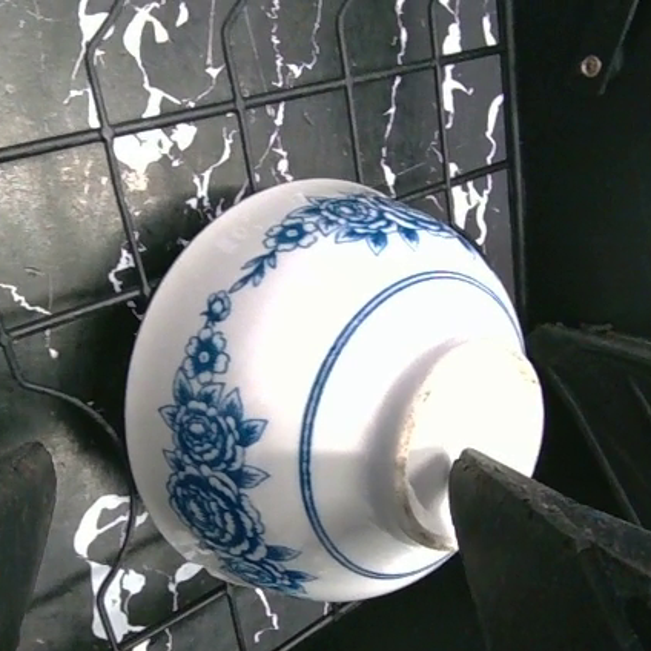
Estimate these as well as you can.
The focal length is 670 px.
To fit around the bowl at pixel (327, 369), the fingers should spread 0.102 m.
